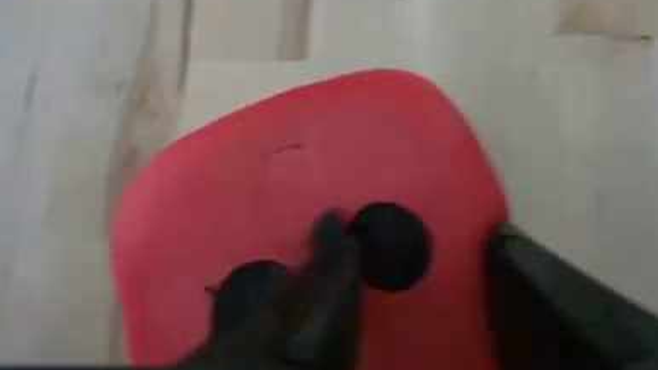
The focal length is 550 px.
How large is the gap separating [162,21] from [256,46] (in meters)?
0.03

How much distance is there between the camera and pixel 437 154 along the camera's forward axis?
108mm

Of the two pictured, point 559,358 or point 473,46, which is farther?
point 473,46

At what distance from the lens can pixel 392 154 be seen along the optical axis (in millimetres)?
109

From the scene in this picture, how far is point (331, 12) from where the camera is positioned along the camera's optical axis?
0.17 m

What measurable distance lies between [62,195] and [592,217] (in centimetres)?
16.0

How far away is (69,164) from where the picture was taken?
0.585ft

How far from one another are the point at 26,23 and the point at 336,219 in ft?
0.46

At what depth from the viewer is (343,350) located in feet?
0.27

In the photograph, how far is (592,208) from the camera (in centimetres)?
15.5

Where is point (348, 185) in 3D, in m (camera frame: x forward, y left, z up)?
(0.109, -0.004, 0.000)

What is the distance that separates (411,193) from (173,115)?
0.10 m

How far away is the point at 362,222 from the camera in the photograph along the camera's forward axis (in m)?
0.11

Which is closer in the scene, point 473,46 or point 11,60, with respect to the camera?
point 473,46

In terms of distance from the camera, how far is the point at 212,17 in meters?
0.18

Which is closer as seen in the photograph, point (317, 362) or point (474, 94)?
point (317, 362)

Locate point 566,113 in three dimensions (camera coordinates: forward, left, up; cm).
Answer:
(15.8, -7.1, 2.1)

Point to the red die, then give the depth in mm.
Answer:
(304,222), 110 mm
